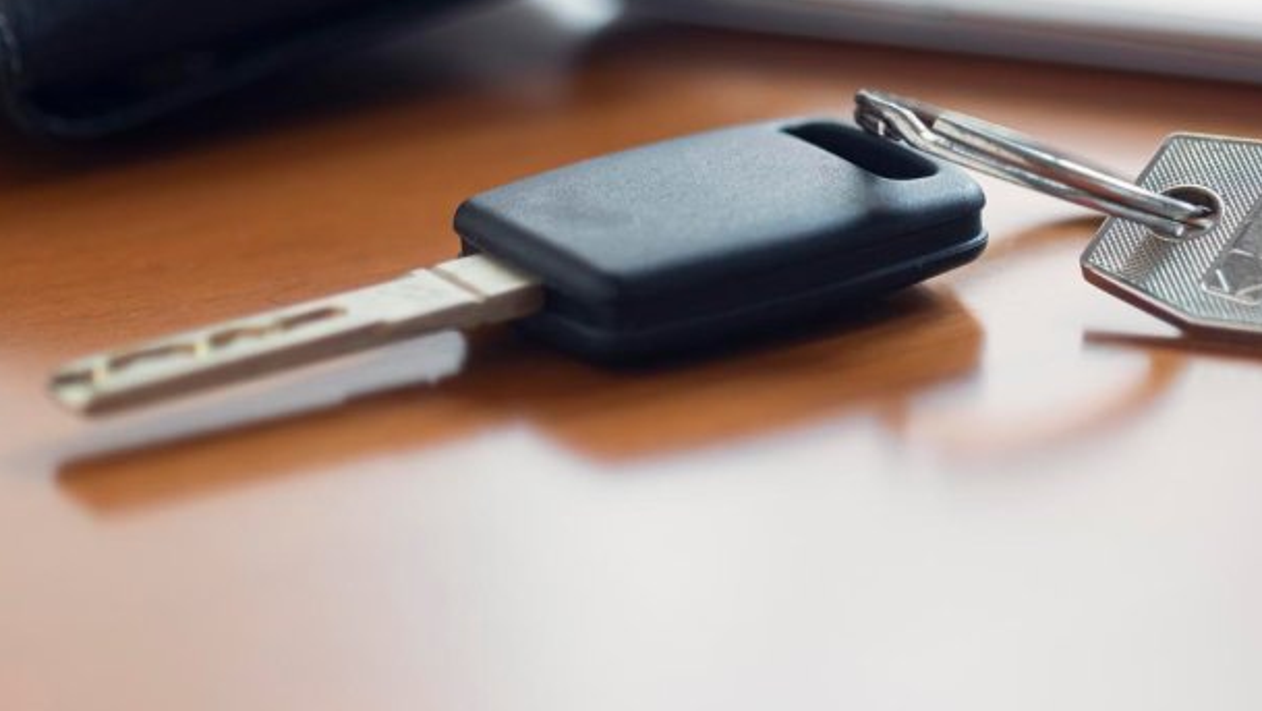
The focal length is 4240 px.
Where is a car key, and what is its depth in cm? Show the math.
Pixel: (616, 262)
Edge pixels: (48, 382), (972, 187)
Span in pixels = sqrt((972 - 48)^2 + (382 - 187)^2) = 944 px
Physical span: about 7.5 cm
Depth = focal length * physical span / span in pixels = 4240 * 7.5 / 944 = 33.7 cm
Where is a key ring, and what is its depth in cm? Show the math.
Pixel: (1033, 164)
Edge pixels: (858, 104), (1209, 222)
Span in pixels = sqrt((1209 - 858)^2 + (222 - 104)^2) = 370 px
Physical span: about 3.0 cm
Depth = focal length * physical span / span in pixels = 4240 * 3.0 / 370 = 34.4 cm
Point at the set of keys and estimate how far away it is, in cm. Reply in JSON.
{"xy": [881, 241], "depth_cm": 33.8}
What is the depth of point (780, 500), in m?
0.311
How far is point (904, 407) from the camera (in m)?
0.326
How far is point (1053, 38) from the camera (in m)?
0.411
